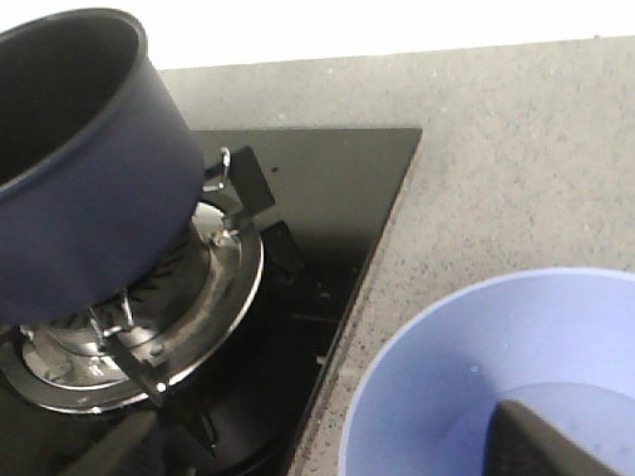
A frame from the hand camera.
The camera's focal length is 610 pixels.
does the tool need to go right to center on the pot at [62, 158]
No.

How much reach is still needed along the approach axis to get level with the pot at [62, 158]?
6.3 inches.

